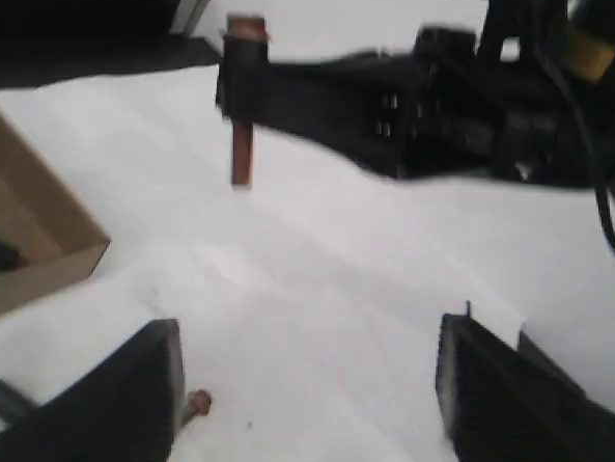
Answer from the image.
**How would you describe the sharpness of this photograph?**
Soft and rather blurry.

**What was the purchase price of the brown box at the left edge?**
The photo cannot show its price.

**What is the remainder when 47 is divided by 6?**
The remainder is 5.

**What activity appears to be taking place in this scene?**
Apparently, a robot arm handling a thin, reddish-brown object.

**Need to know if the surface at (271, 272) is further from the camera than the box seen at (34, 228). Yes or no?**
yes

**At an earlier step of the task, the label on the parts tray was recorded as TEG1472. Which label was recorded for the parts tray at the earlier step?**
The recorded label was TEG1472.

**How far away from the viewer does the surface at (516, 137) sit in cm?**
about 19 cm

